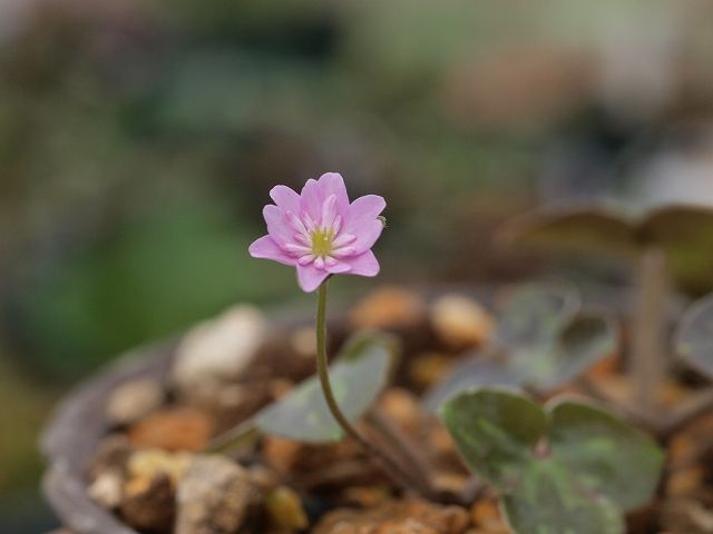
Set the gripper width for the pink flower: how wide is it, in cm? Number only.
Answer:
1.8
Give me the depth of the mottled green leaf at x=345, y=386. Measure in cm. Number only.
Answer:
25.1
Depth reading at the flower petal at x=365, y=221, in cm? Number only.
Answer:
21.7
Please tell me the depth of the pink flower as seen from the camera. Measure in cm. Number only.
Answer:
21.7
